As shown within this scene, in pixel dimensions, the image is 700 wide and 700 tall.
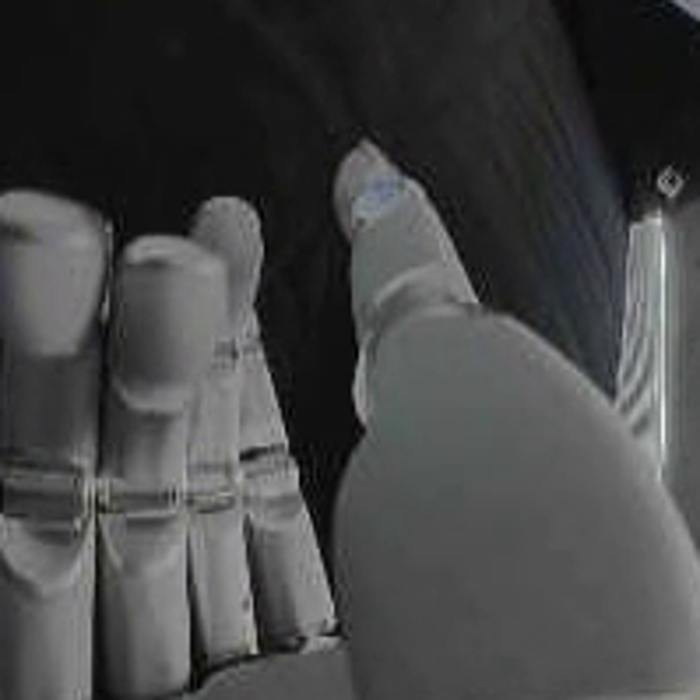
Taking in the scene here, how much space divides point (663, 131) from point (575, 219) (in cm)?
117.7

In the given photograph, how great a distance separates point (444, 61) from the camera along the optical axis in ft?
4.068

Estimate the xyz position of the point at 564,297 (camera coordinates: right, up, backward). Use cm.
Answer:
(81.1, 16.4, -168.8)

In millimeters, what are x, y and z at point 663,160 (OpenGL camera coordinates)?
(1913, 940, -2462)

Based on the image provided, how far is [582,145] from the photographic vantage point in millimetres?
2155

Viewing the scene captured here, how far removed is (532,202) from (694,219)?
1.612m

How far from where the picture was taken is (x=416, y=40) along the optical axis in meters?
1.145

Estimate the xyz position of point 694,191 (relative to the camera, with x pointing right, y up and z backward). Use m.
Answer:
(2.127, 0.795, -2.432)

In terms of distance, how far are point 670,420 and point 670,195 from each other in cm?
150.0

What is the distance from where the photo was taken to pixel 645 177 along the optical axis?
2579mm

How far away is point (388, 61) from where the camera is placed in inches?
40.88

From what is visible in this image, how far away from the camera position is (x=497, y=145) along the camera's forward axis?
141.8 cm

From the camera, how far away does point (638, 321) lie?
2.173 m

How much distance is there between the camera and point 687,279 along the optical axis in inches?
82.41

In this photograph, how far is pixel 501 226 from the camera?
136.4cm

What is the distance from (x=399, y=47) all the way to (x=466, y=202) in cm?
36.6
